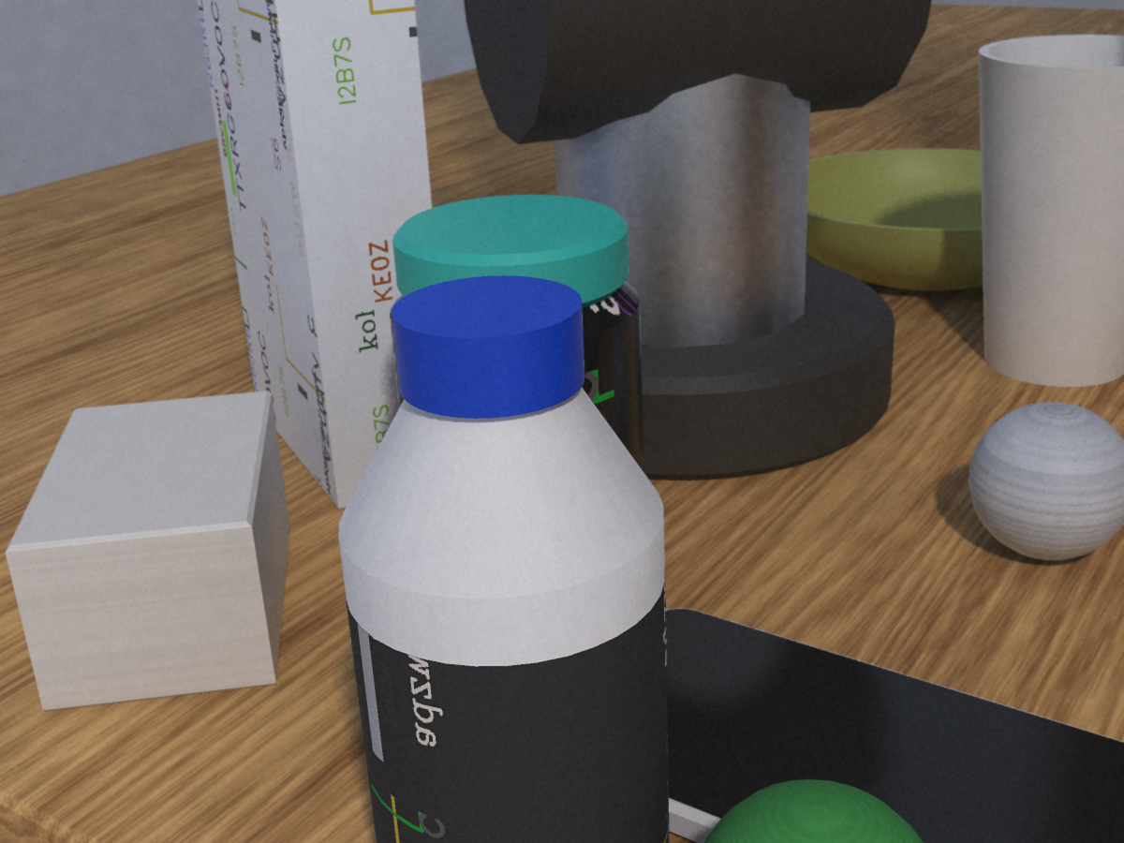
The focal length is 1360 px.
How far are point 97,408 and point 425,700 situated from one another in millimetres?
205

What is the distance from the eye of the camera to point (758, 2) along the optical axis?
38.6 centimetres

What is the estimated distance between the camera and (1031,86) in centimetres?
44.0

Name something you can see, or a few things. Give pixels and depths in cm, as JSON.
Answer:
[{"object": "block", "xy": [155, 553], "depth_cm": 31.4}, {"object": "cup", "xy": [1053, 208], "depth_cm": 45.3}]

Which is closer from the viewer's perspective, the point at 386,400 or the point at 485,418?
the point at 485,418

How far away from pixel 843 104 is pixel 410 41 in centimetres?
15.0

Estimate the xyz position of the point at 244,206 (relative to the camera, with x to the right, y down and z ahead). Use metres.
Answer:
(-0.103, -0.070, 0.443)

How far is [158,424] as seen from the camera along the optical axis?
0.370 m

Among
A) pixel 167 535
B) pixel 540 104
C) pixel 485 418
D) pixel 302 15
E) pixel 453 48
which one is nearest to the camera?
pixel 485 418

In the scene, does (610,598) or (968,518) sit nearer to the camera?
(610,598)

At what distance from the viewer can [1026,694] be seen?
31.7 cm

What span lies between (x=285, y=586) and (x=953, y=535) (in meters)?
0.190

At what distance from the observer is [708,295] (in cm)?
43.0

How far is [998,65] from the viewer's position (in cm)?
44.9

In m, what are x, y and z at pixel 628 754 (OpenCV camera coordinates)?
(0.011, 0.055, 0.226)

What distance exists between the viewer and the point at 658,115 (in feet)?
1.339

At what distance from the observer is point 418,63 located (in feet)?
1.249
